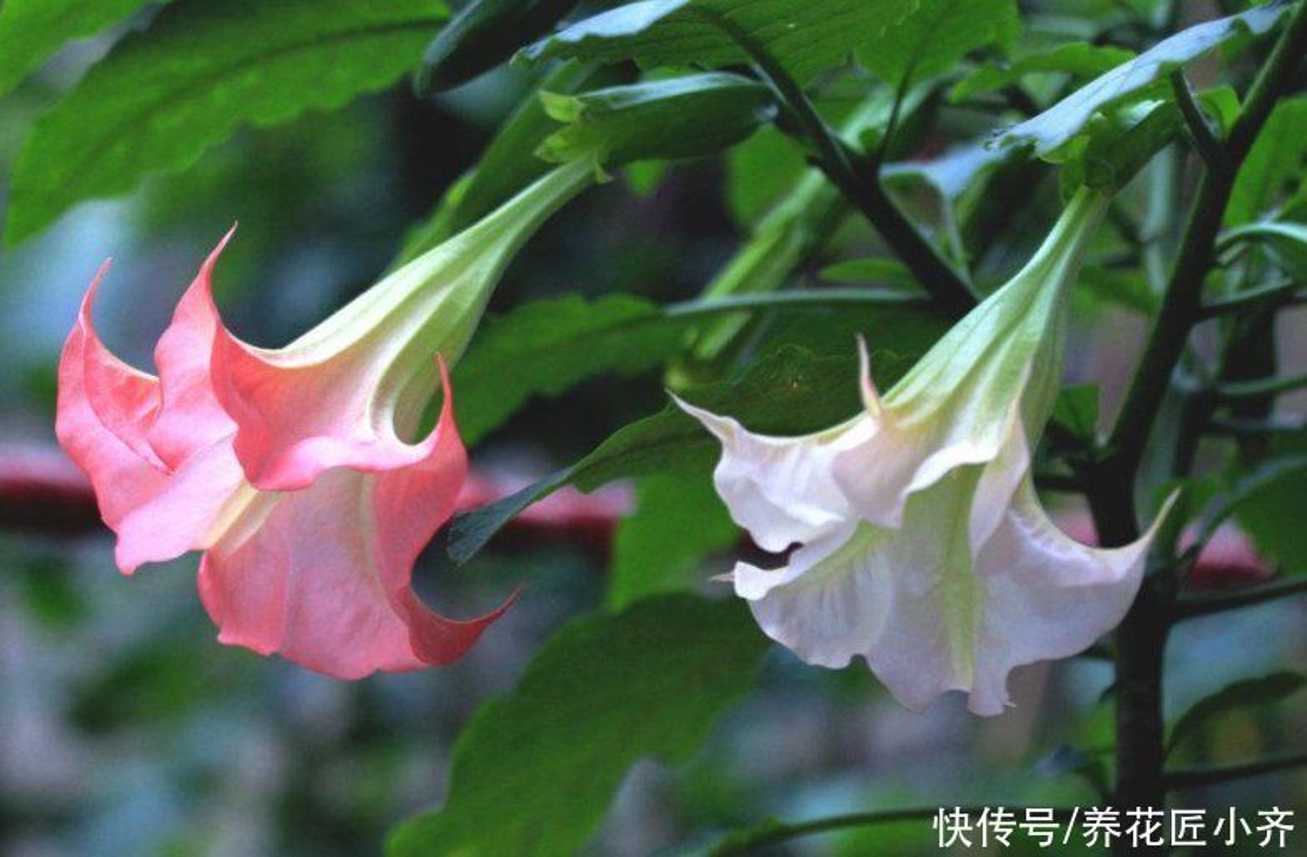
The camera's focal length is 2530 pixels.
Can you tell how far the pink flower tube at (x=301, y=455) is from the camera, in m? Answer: about 0.883 m
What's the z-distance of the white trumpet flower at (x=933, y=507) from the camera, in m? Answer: about 0.873 m
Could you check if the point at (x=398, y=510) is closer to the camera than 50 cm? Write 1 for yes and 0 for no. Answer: 0
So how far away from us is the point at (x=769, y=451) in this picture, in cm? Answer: about 85.4 cm
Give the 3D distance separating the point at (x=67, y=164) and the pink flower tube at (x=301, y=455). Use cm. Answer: about 41.4 cm
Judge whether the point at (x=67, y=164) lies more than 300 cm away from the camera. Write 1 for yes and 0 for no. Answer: 0
